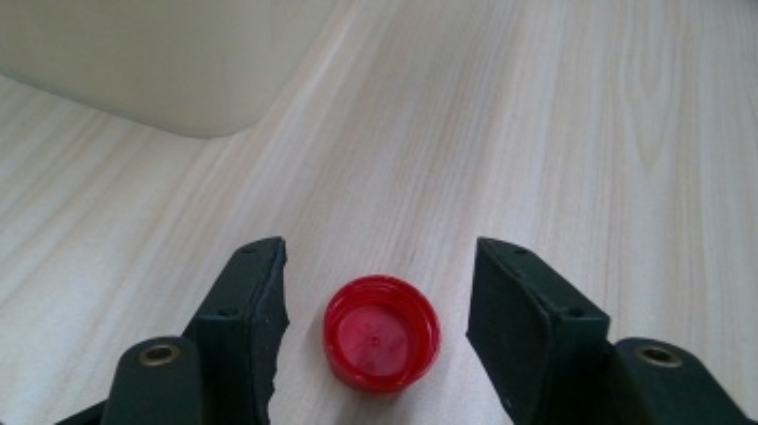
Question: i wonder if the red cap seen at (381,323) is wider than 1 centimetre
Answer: yes

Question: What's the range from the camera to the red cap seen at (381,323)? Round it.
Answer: About 14 centimetres.

